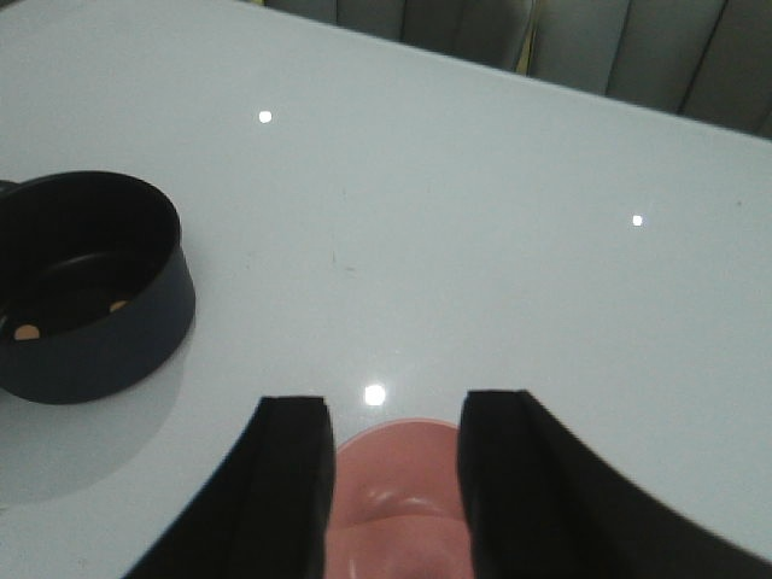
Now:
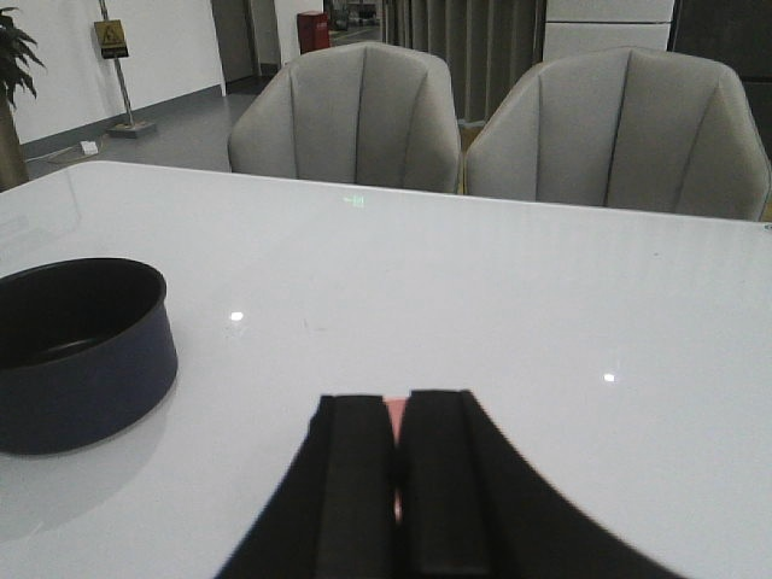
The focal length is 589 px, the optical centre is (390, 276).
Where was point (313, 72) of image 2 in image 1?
out of view
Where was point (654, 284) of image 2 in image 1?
[728, 246]
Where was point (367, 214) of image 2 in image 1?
[411, 96]
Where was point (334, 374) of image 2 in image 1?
[360, 331]
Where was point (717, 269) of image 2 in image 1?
out of view
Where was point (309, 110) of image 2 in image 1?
out of view
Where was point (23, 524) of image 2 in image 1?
[41, 485]
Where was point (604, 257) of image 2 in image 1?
[678, 198]
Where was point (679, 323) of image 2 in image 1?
[746, 308]
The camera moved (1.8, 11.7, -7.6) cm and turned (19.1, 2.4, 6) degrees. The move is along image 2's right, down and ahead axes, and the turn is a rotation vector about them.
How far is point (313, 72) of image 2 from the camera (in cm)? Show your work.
Match in image 1: out of view, so can't triangulate
Depth by eye: about 119.4 cm
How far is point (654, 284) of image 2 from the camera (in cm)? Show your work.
Match in image 1: (728, 246)
Lens distortion: small
Without the rotation = (728, 246) rotated by (-19.1, -2.4, -6) degrees = (710, 410)
Disparity in y = 410 - 284 = 126 px
Pixels from centre = 410 - 276 = 134 px
Depth = (focal length * move down - pixels from centre * move ahead) / disparity = (589 * 11.7 - 134 * (-7.6)) / 126 = (6891.3 - (-1018.4)) / 126 = 7909.7 / 126 = 62.8 cm
